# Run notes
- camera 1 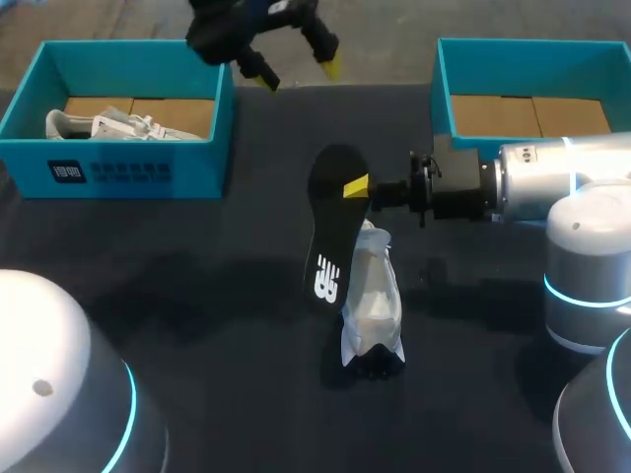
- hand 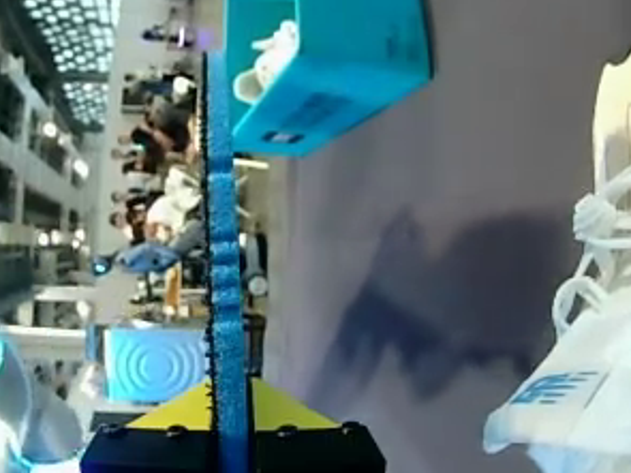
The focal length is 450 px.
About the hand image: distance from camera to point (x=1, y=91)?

around 6.29 meters

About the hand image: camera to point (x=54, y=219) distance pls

around 6.92 meters

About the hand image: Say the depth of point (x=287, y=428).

around 0.09 meters

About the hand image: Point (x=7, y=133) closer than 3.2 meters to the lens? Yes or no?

no

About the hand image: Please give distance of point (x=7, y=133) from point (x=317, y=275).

around 8.14 meters

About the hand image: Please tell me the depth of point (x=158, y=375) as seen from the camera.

around 3.14 meters

